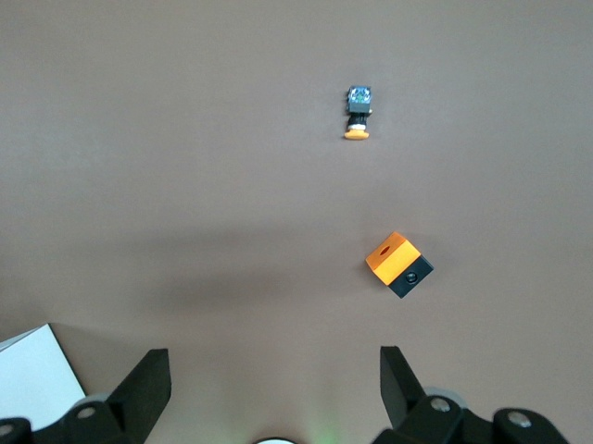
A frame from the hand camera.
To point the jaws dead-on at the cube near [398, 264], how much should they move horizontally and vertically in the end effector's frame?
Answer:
Right by 16.8 cm and down by 4.8 cm
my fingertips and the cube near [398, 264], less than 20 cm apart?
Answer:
No
